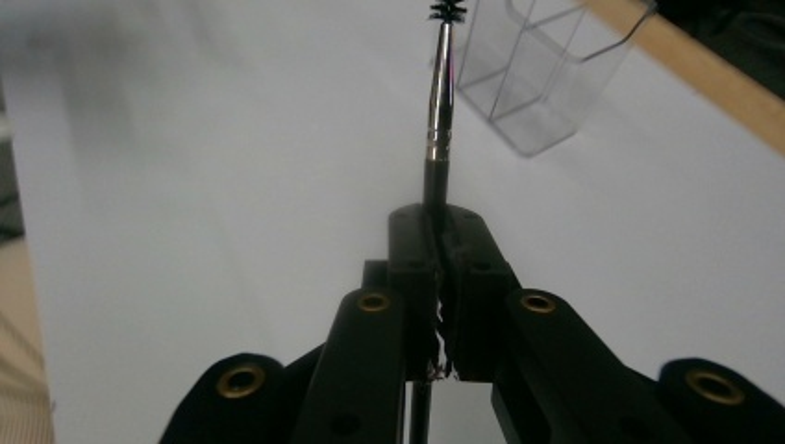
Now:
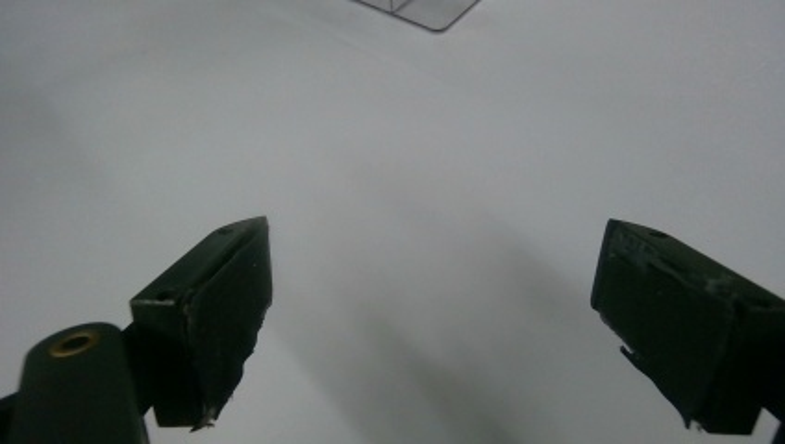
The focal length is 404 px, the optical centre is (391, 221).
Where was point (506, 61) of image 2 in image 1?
[575, 210]
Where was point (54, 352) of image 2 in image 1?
on the gripper
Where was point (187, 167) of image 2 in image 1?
[270, 212]
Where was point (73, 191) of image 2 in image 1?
[172, 198]
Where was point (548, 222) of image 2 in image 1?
hidden
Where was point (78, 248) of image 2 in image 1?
[163, 256]
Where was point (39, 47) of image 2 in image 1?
[180, 42]
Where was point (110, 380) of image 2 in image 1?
on the gripper
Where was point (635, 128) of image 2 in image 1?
[667, 325]
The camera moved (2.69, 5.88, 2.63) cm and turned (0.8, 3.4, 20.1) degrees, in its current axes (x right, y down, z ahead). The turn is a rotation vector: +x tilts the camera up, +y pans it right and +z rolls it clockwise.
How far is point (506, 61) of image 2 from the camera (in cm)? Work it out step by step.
In image 1: (575, 210)
Lens distortion: small
With the camera's turn undone = (575, 210) rotated by (-0.8, -3.4, -20.1) degrees = (534, 159)
Parallax in y = 159 − 61 = 98 px
Pixels from centre = 159 − 221 = -62 px
Depth = (focal length × move down − pixels from centre × move ahead) ÷ parallax = (404 × 5.88 − (-62) × 2.63) ÷ 98 = (2375.52 − (-163.06)) ÷ 98 = 2538.58 ÷ 98 = 25.9 cm
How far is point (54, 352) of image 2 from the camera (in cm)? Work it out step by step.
In image 1: it moves with the camera, so can't triangulate
Depth ≈ 6.0 cm
